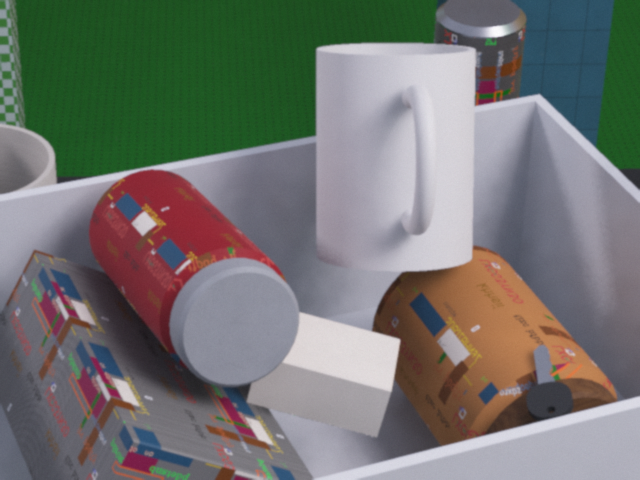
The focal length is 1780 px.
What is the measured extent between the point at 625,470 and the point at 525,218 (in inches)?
10.60

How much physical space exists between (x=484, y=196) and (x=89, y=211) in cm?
23.2

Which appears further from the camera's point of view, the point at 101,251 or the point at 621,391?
the point at 621,391

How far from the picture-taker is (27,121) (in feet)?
10.109

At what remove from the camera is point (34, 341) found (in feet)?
2.735

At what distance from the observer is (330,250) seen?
2.850 ft

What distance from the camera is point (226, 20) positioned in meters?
3.422

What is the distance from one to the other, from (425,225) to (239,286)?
0.340 feet

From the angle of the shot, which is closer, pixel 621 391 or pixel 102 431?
pixel 102 431

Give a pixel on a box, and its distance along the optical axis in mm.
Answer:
(332, 376), 813 mm

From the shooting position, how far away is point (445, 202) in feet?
2.805

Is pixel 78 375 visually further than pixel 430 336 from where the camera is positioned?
No

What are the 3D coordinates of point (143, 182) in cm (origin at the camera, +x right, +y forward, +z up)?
(-8.6, 86.8, 2.8)

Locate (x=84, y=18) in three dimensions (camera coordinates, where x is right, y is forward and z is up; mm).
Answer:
(-453, 3416, 426)

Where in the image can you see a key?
(547, 391)

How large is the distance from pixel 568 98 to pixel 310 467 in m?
1.511

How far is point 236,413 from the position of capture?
809 mm

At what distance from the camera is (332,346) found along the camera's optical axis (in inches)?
32.72

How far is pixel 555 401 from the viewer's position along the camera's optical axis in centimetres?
81.1
